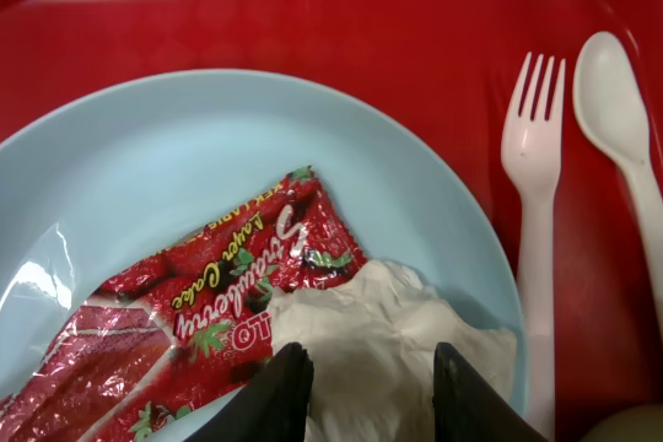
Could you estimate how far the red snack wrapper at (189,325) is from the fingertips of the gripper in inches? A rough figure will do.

2 inches

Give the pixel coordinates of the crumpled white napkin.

(384,325)

